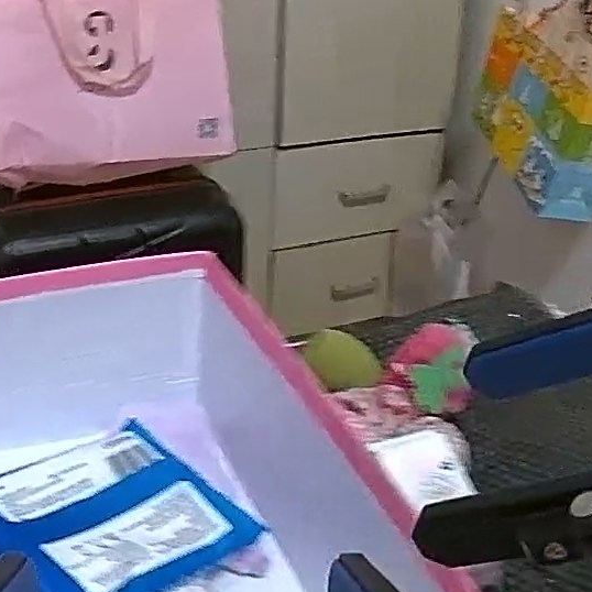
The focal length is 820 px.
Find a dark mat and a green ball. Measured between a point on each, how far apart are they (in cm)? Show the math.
Dark mat: at (581, 426), depth ~ 48.3 cm
Green ball: at (340, 359), depth ~ 49.2 cm
Difference in the image plane ~ 16.7 cm
Depth difference = 49.2 - 48.3 = 0.9 cm
Total distance = sqrt(difference in the image plane**2 + depth difference**2) = sqrt(16.7**2 + 0.9**2) = 16.7 cm
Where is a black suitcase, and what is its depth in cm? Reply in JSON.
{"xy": [102, 231], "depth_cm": 101.3}
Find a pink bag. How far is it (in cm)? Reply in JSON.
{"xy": [102, 80], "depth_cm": 99.0}
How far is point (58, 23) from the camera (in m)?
0.965
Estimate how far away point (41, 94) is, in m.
0.973
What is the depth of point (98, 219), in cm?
101.9
